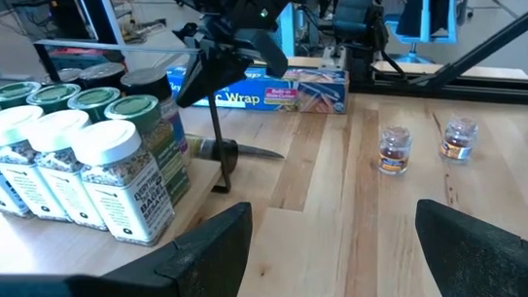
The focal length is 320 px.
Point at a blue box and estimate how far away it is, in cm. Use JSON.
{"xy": [310, 92], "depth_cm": 53.9}
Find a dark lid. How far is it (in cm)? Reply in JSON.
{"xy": [137, 108], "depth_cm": 27.4}
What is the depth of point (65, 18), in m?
2.904
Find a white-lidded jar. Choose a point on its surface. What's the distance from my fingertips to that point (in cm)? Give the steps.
Where the fingertips would meet: at (331, 214), depth ≈ 11.0 cm
White-lidded jar: at (52, 131), depth ≈ 24.1 cm
Forward = object depth - fingertip depth = 24.1 - 11.0 = 13.1 cm
Right of the fingertips ≈ -20.3 cm
Down from the fingertips ≈ -4.1 cm
Total distance = √(forward² + right² + down²) = √(13.1² + (-20.3)² + (-4.1)²) = 24.5 cm
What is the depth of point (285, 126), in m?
0.530
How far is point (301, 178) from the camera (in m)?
0.424
